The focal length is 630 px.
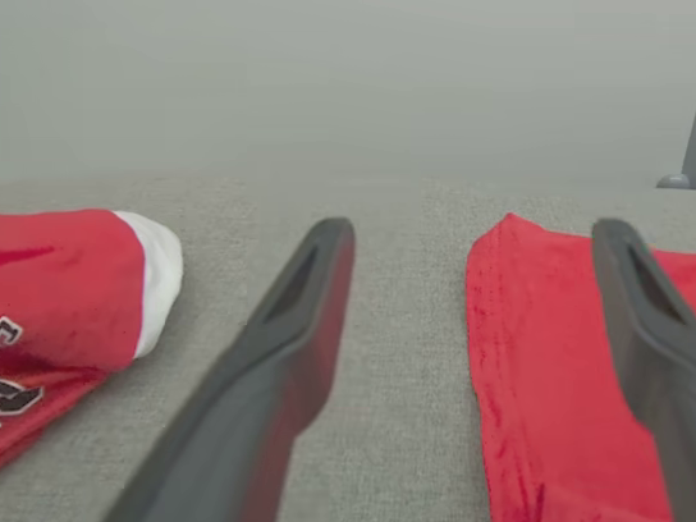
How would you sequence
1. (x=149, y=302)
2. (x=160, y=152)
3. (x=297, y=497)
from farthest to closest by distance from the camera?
(x=160, y=152)
(x=149, y=302)
(x=297, y=497)

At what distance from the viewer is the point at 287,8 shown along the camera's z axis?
0.66m

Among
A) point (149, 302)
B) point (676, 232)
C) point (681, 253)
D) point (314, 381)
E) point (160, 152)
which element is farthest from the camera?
point (160, 152)

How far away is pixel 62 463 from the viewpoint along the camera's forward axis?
25.2cm

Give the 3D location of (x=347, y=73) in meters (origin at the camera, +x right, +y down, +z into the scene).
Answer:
(0.000, -0.205, 0.688)

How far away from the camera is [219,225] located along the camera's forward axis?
1.271 feet

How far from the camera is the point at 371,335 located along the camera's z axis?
289 millimetres

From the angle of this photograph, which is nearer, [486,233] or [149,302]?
[149,302]

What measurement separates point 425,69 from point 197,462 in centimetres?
64.5

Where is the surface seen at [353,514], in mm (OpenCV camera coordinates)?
(3, 83, 219)

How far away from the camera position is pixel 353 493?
225 millimetres

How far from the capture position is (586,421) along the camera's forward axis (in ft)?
0.77

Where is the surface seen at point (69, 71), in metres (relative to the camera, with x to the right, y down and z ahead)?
(-0.303, -0.213, 0.753)

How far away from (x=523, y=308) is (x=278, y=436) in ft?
0.76

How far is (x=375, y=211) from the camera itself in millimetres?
394

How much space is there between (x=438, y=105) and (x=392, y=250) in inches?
15.11

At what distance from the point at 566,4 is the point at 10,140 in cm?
66.1

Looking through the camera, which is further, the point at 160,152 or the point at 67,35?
the point at 160,152

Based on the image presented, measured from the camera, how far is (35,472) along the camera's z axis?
0.820 feet

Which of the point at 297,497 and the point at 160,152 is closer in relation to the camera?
the point at 297,497

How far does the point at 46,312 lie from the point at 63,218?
0.08 metres

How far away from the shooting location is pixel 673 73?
0.61 m
